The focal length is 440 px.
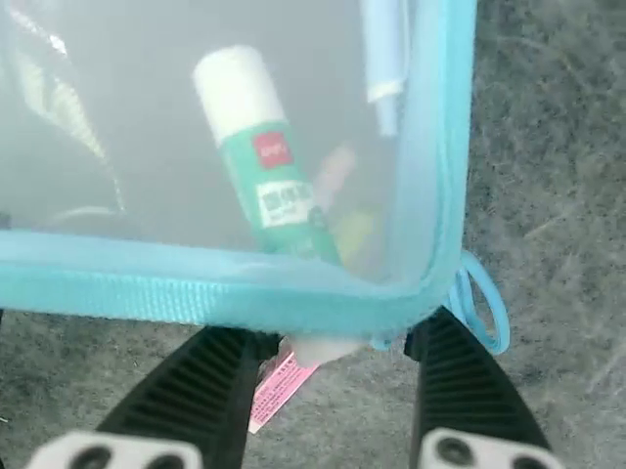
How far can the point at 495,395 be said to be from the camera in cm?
8.9

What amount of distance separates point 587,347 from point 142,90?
243 mm

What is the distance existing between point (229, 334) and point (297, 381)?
4.76 inches

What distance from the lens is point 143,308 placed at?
0.102 metres

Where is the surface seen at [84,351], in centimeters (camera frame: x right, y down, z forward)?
(-12.5, 6.1, 23.1)

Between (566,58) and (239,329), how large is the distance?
170 millimetres

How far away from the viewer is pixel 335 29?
0.168 metres

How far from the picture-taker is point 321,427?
24.8 centimetres

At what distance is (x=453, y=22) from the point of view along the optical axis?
0.384ft

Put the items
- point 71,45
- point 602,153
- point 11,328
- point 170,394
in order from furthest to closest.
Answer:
1. point 11,328
2. point 602,153
3. point 71,45
4. point 170,394

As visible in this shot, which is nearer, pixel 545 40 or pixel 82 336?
pixel 545 40

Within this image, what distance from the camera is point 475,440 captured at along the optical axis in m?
0.076

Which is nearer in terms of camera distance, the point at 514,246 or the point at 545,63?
the point at 545,63

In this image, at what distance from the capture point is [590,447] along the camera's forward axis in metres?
0.252

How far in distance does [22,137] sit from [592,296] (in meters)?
0.269

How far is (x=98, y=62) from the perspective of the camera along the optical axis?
17.4 centimetres

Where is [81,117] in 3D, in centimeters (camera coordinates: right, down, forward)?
(-9.9, -4.8, 18.1)

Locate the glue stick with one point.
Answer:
[259, 166]
